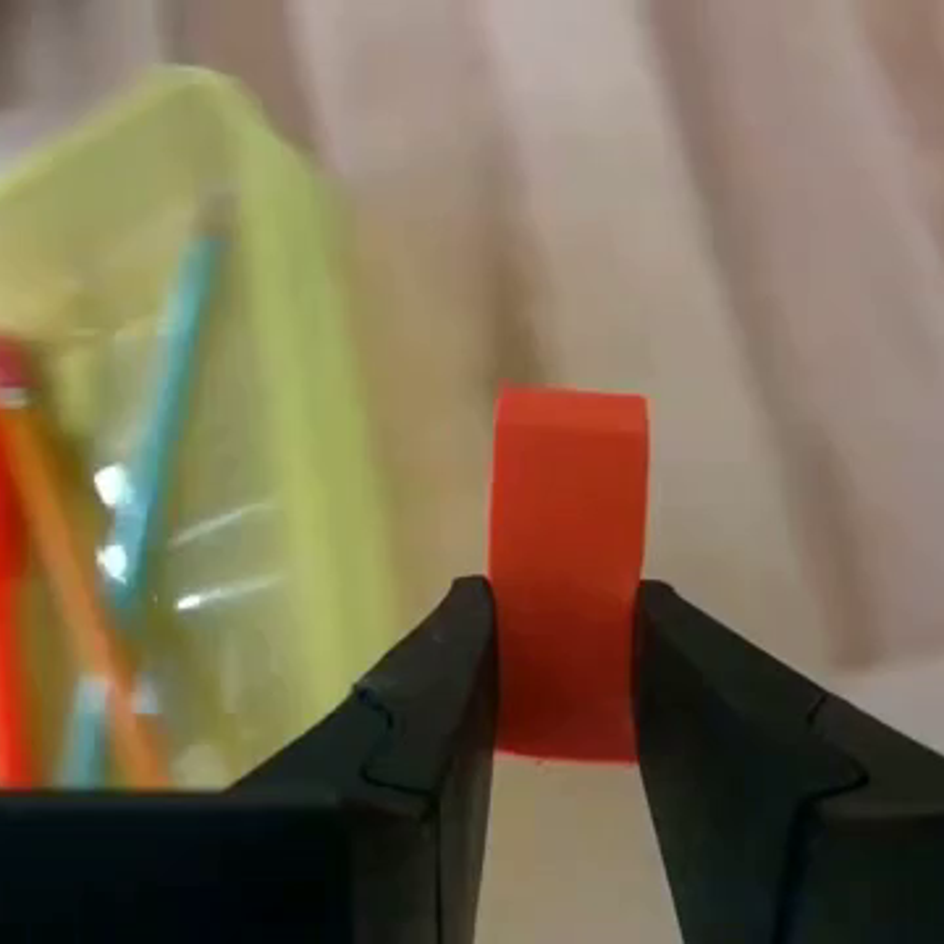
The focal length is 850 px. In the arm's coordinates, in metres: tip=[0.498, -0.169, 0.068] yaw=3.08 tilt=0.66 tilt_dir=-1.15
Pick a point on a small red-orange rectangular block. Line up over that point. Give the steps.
Small red-orange rectangular block: pixel (570, 570)
Going straight down, the gripper lands at: (577, 627)
Error right in the image ~ 0.003 m
Error up in the image ~ 0.006 m
Image right, in the arm's axes = (cos(yaw), sin(yaw)) = (cos(3.08), sin(3.08)) = (-0.998, 0.062)
Image up, in the arm's axes = (-sin(yaw), cos(yaw)) = (-0.062, -0.998)
Move = error right * image right + error up * image up = 0.003 * (-0.998, 0.062) + 0.006 * (-0.062, -0.998) = (-0.003, -0.006) m
New position = tip + move = (0.498, -0.169) + (-0.003, -0.006) = (0.495, -0.175) m
Distance to move = sqrt((-0.003)**2 + (-0.006)**2) = 0.007 m
Lined up already (within 0.02 m)? 0.007 < 0.02, so yes
